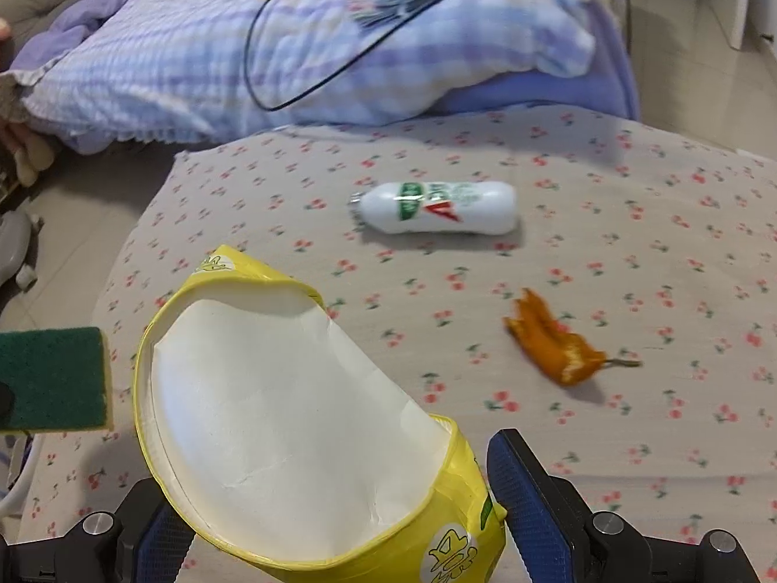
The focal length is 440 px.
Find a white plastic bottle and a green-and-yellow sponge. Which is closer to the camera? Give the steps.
White plastic bottle: at (394, 206), depth ≈ 29.4 cm
Green-and-yellow sponge: at (54, 372), depth ≈ 21.0 cm
Compare the depths: 21.0 < 29.4
Closer to the camera: green-and-yellow sponge
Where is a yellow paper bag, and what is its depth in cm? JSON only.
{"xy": [277, 440], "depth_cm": 6.9}
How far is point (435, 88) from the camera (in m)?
0.34
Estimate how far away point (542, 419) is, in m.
0.22
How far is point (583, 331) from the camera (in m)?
0.25
